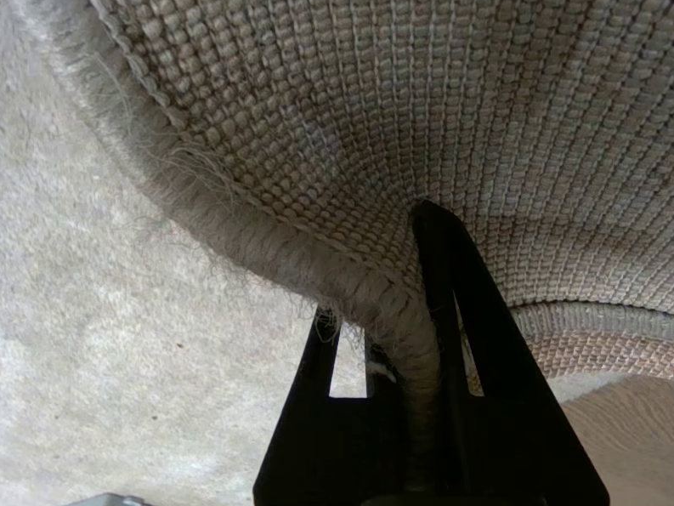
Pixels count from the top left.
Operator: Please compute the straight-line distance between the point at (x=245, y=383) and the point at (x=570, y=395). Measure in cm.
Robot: 20.1
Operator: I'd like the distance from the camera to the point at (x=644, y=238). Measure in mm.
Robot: 175
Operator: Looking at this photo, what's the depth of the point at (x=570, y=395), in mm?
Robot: 329
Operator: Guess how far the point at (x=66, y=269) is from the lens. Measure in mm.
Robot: 266
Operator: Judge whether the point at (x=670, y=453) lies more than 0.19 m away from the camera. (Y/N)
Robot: Y
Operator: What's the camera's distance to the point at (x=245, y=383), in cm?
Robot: 35.6
